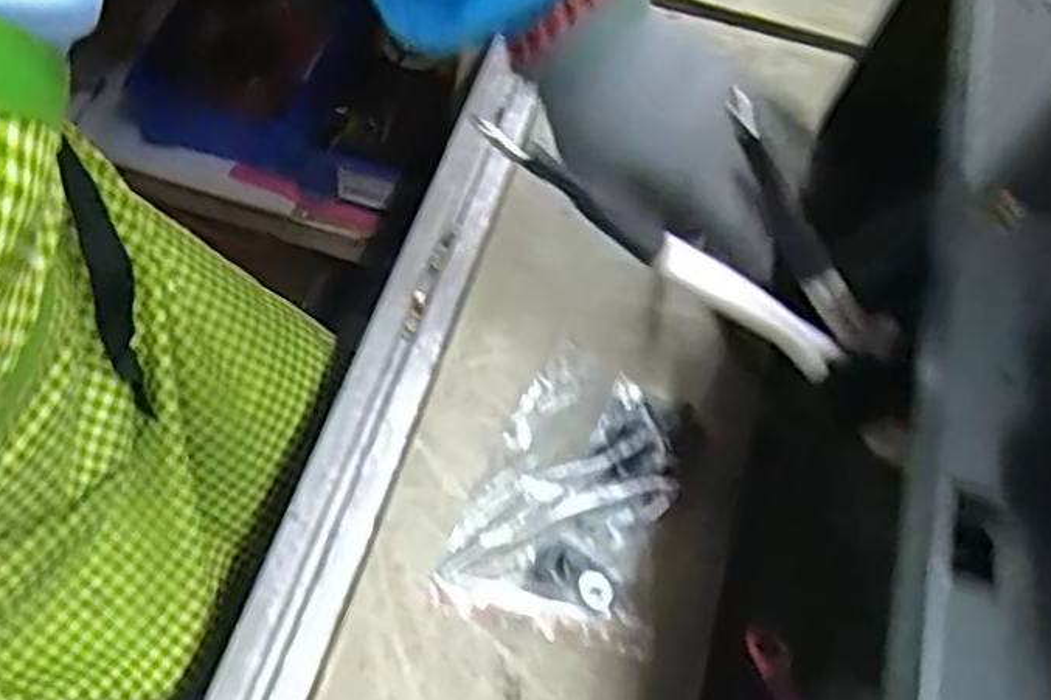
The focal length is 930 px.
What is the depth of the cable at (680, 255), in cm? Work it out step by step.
Edge pixels: (474, 118), (834, 368)
Physical size: about 14.5 cm
Size in the image = sqrt((834 - 474)^2 + (368 - 118)^2) = 438 px
Depth = focal length * physical size / size in the image = 930 * 14.5 / 438 = 30.8 cm
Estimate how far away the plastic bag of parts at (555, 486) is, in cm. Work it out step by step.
Edge pixels: (603, 370), (536, 631)
Physical size: about 12.8 cm
Size in the image = sqrt((603 - 536)^2 + (631 - 370)^2) = 269 px
Depth = focal length * physical size / size in the image = 930 * 12.8 / 269 = 44.3 cm
